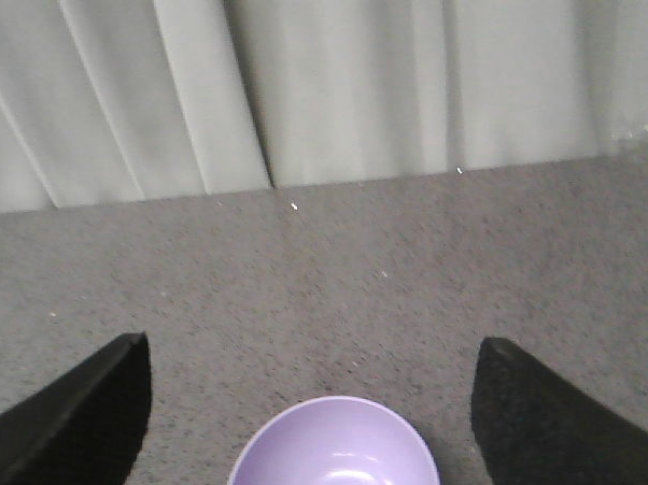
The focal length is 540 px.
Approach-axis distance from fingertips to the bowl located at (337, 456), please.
20 cm.

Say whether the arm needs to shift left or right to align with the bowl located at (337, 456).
Right.

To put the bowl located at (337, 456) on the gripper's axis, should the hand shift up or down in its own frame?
Down.

